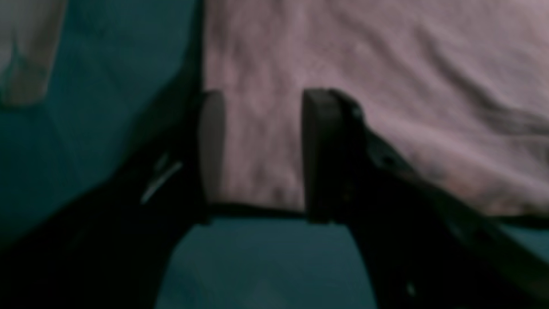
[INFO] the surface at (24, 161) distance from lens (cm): 15.4
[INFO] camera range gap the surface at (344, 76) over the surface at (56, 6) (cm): 4.9
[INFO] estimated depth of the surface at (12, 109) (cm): 15.8
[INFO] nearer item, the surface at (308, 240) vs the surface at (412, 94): surface at (308, 240)
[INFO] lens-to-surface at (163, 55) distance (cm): 19.1
